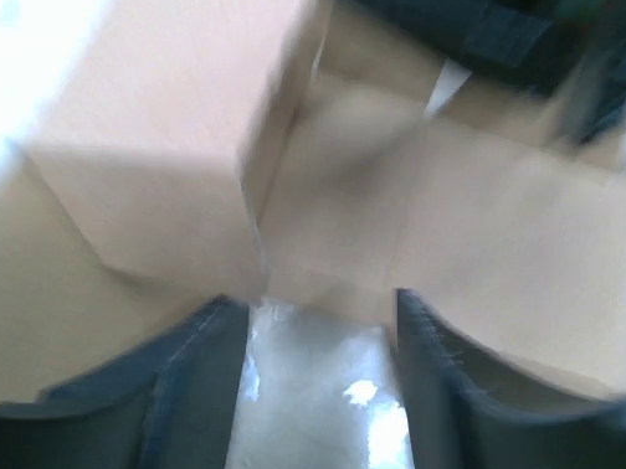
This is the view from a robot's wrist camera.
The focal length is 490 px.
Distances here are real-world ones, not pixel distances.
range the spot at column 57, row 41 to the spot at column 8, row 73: 1.0 inches
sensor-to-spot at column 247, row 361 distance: 7.5 inches
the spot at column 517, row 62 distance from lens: 3.5 inches
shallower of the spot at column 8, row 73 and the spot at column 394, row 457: The spot at column 394, row 457
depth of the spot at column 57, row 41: 8.7 inches
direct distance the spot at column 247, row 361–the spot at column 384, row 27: 5.3 inches
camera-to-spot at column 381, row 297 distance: 8.0 inches
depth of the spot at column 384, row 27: 4.0 inches
